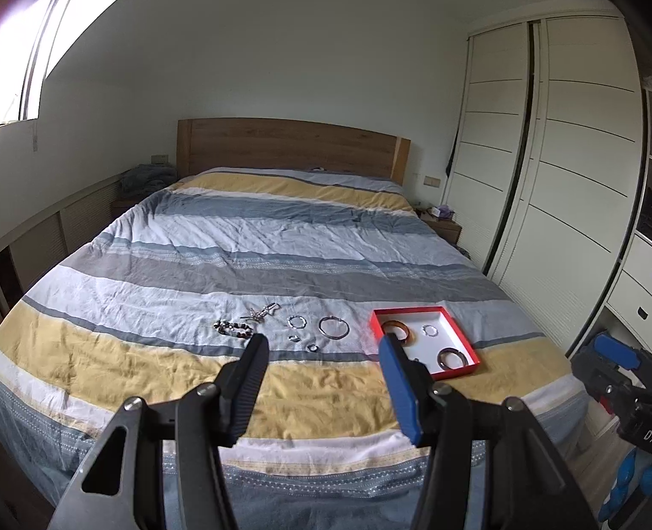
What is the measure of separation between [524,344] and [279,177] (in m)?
1.573

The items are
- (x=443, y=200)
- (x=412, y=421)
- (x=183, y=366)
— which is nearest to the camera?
(x=412, y=421)

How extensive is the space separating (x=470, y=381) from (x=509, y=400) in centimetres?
50.9

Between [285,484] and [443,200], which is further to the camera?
[443,200]

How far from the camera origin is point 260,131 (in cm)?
175.2

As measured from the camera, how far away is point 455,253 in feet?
3.712

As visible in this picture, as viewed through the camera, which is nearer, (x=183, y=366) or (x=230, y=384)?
(x=230, y=384)

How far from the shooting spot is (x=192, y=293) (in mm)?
605

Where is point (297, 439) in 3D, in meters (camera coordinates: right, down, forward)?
(-0.044, 0.268, 0.336)

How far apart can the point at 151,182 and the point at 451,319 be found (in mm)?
2038

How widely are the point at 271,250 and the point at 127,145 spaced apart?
5.776ft

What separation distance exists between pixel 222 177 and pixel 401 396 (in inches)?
67.62

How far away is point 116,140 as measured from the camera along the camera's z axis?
1316mm

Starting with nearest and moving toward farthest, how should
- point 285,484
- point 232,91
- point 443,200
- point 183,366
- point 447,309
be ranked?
point 285,484 → point 183,366 → point 447,309 → point 232,91 → point 443,200

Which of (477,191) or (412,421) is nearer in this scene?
(412,421)

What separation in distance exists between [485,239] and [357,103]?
1.444 m

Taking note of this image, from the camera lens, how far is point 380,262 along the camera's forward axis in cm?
93.5

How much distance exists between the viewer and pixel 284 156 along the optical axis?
1862 mm

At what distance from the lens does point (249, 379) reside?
0.089m

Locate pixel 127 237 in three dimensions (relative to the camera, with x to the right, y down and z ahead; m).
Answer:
(-0.762, -0.108, 0.788)

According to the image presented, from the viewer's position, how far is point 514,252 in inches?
56.10

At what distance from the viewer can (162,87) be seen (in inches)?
56.21

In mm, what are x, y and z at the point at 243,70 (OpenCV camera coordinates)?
(-626, -1501, 1527)
